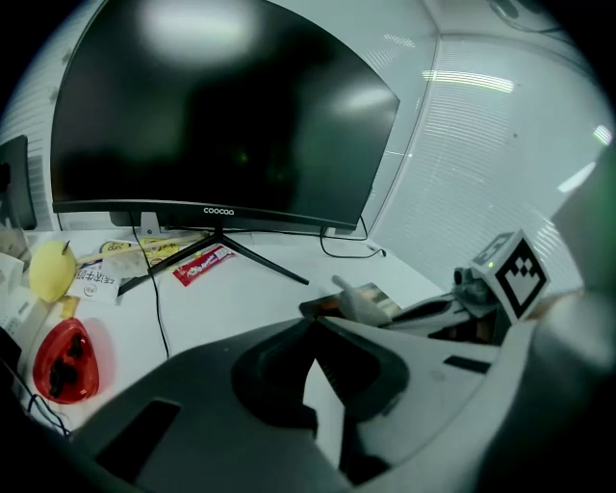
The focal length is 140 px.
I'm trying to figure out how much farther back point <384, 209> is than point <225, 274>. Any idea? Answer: About 0.501 meters
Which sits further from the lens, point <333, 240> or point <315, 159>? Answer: Point <333, 240>
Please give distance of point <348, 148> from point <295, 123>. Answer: About 0.116 meters
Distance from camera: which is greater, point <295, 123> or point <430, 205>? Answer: Point <430, 205>
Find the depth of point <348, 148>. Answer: About 0.246 meters
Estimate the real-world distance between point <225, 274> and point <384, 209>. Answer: About 0.797 meters
